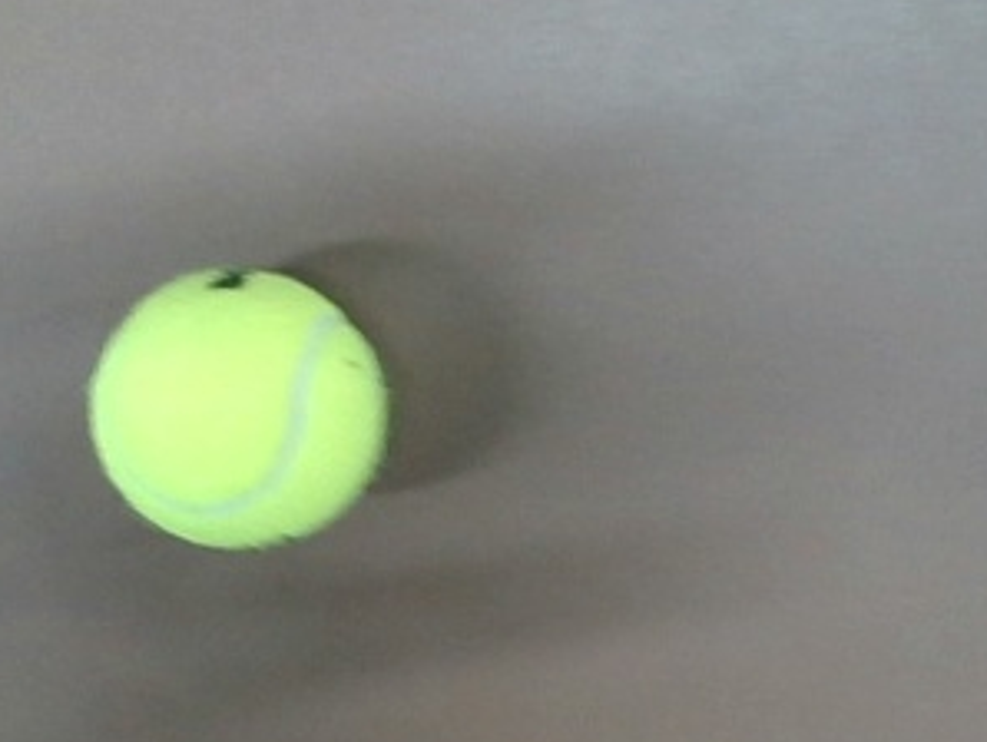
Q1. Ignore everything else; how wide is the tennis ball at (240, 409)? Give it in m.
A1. I'd put it at 0.069 m.

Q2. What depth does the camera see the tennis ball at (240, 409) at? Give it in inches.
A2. It's 11.3 in away.

